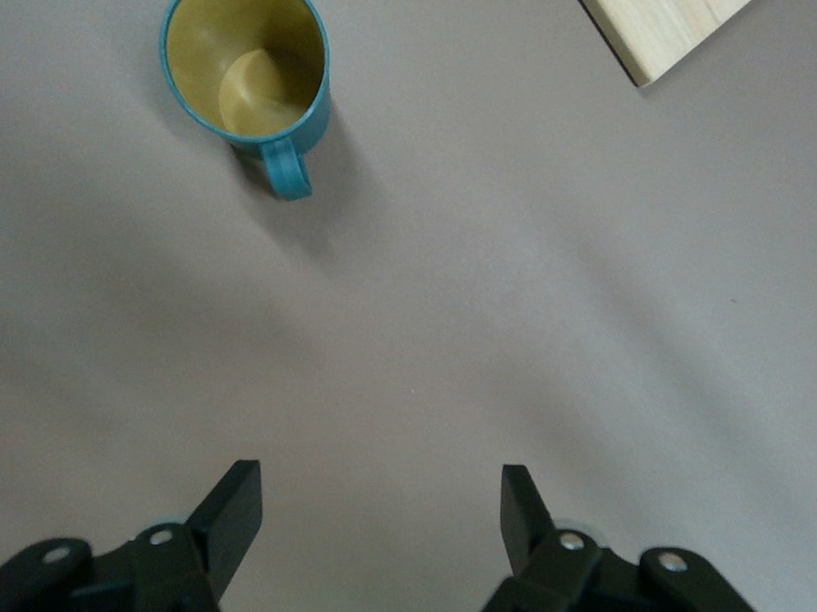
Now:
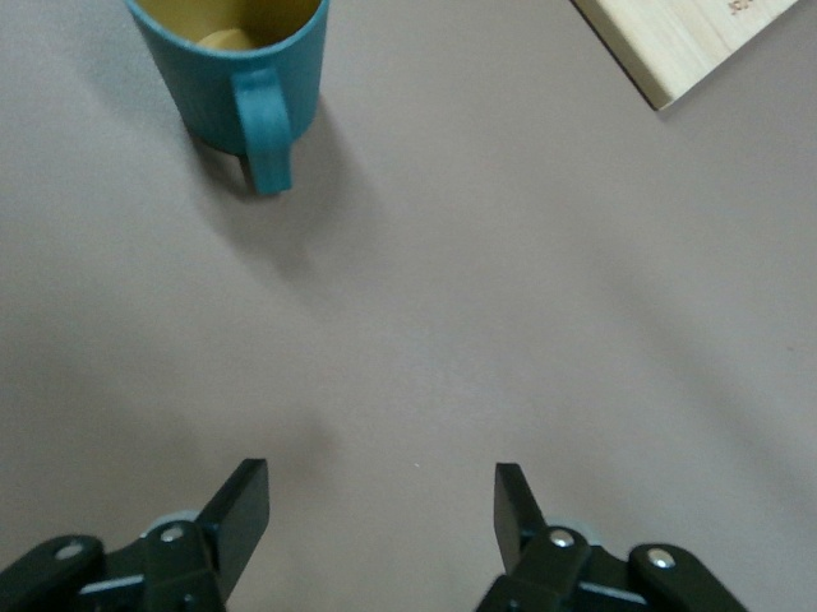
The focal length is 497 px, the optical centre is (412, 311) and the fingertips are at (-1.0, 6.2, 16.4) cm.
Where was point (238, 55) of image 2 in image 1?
[262, 138]
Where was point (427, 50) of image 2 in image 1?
[427, 47]
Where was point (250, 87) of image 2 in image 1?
[273, 153]
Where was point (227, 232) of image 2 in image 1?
[265, 224]
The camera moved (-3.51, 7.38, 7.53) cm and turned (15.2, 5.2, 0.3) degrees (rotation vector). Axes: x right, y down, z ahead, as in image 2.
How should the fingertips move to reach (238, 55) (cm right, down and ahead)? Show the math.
Match in image 1: (262, 138)
Lens distortion: small
With the camera's turn undone = (262, 138) rotated by (-15.2, -5.2, -0.3) degrees = (220, 274)
Parallax in y = 274 - 55 = 219 px
Pixels from centre = 274 - 311 = -37 px
Depth = (focal length * move down - pixels from centre * move ahead) / parallax = (497 * 7.38 - (-37) * 7.53) / 219 = (3667.86 - (-278.61)) / 219 = 3946.47 / 219 = 18.0 cm
Right of the camera: about -6.4 cm
Down from the camera: about -9.4 cm
Offset = (right, down, depth) - fingertips = (-6.4, -9.4, 18.0) - (-1.0, 6.2, 16.4) = (-5.4, -15.6, 1.6) cm
Between the fingers? no
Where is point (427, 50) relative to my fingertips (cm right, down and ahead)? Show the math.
Match in image 1: (427, 47)
Lens distortion: small
With the camera's turn undone = (427, 47) rotated by (-15.2, -5.2, -0.3) degrees = (381, 198)
Parallax in y = 198 - 50 = 148 px
Pixels from centre = 198 - 311 = -113 px
Depth = (focal length * move down - pixels from centre * move ahead) / parallax = (497 * 7.38 - (-113) * 7.53) / 148 = (3667.86 - (-850.89)) / 148 = 4518.75 / 148 = 30.5 cm
Right of the camera: about 0.9 cm
Down from the camera: about -16.2 cm
Offset = (right, down, depth) - fingertips = (0.9, -16.2, 30.5) - (-1.0, 6.2, 16.4) = (1.9, -22.4, 14.1) cm
Between the fingers? no
